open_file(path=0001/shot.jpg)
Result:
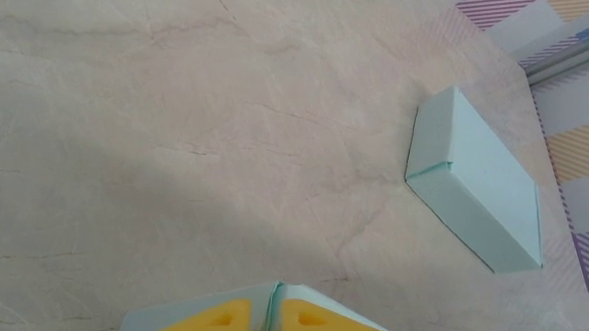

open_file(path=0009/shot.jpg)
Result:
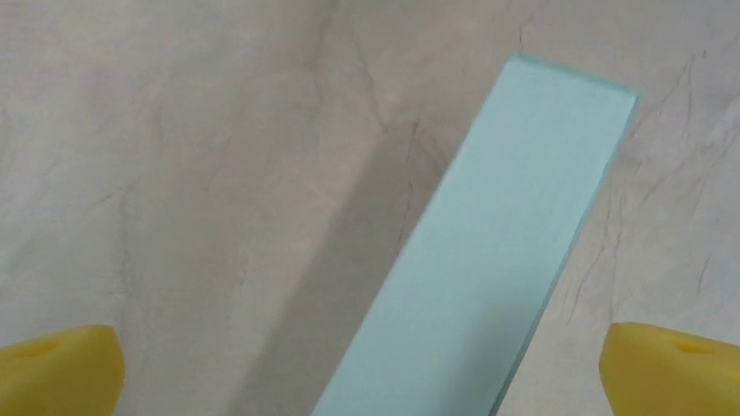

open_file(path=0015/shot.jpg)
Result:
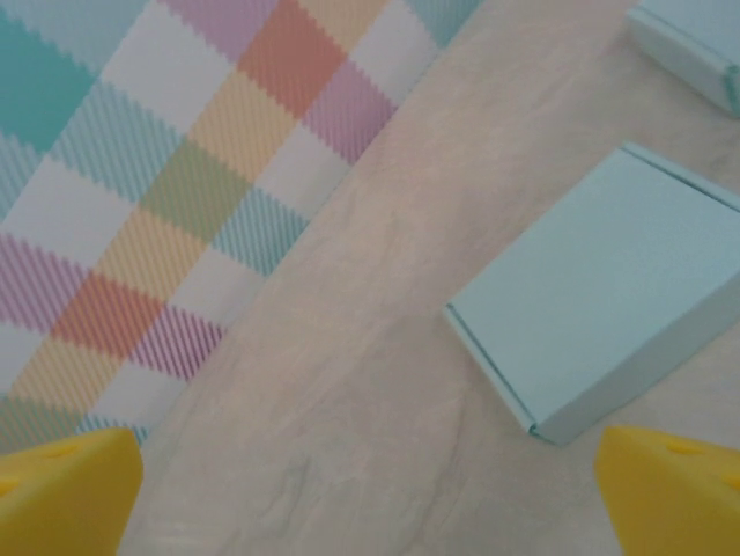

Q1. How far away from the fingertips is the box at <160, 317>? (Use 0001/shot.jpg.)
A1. Approximately 7.2 cm

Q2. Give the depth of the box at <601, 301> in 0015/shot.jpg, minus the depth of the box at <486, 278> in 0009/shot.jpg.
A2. 11.1 cm

